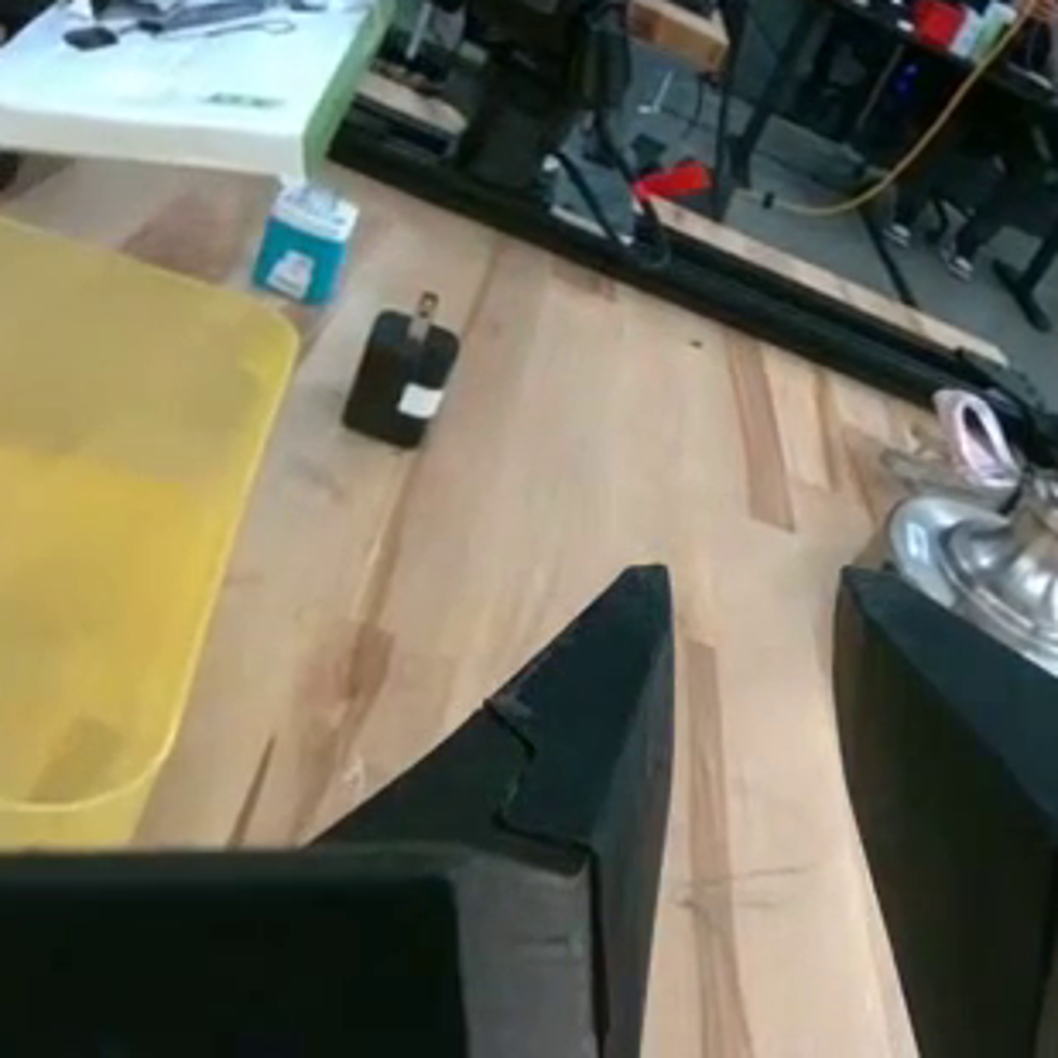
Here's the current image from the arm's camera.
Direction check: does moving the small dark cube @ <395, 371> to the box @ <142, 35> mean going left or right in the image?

Left.

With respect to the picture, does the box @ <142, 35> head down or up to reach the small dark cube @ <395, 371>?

Down.

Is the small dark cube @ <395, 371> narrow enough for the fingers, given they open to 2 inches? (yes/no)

Yes.

